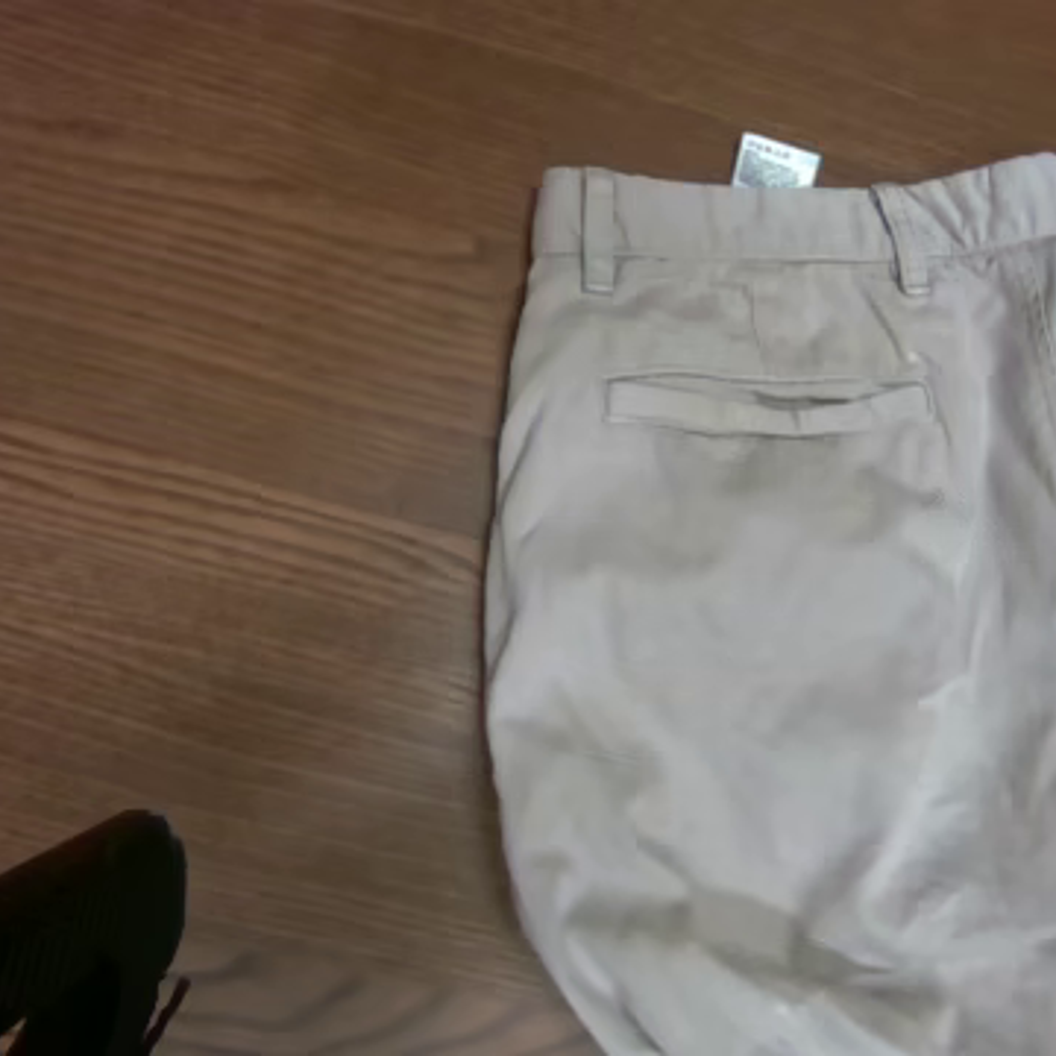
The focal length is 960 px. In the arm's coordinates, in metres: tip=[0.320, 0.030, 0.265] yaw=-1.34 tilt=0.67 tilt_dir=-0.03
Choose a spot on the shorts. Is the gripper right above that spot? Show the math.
Shorts: pixel (1031, 532)
Where the gripper would land: (487, 754)
Gap right in the image: about 0.234 m
Gap up in the image: about 0.097 m
Image right, in the arm's axes = (cos(yaw), sin(yaw)) = (cos(-1.34), sin(-1.34)) = (0.229, -0.973)
Image up, in the arm's axes = (-sin(yaw), cos(yaw)) = (0.973, 0.229)
Move = gap right * image right + gap up * image up = 0.234 * (0.229, -0.973) + 0.097 * (0.973, 0.229) = (0.148, -0.205) m
Target = tip + move = (0.320, 0.030) + (0.148, -0.205) = (0.468, -0.175) m
Distance to move = sqrt(0.148^2 + (-0.205)^2) = 0.253 m
Lined up (within 0.02 m)? 0.253 >= 0.02, so no
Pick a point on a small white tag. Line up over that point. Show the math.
Small white tag: pixel (770, 162)
Where the gripper would land: (487, 754)
Gap right in the image: about 0.114 m
Gap up in the image: about 0.261 m
Image right, in the arm's axes = (cos(yaw), sin(yaw)) = (cos(-1.34), sin(-1.34)) = (0.229, -0.973)
Image up, in the arm's axes = (-sin(yaw), cos(yaw)) = (0.973, 0.229)
Move = gap right * image right + gap up * image up = 0.114 * (0.229, -0.973) + 0.261 * (0.973, 0.229) = (0.280, -0.051) m
Target = tip + move = (0.320, 0.030) + (0.280, -0.051) = (0.600, -0.021) m
Distance to move = sqrt(0.280^2 + (-0.051)^2) = 0.285 m
Lined up already (within 0.02 m)? 0.285 >= 0.02, so no
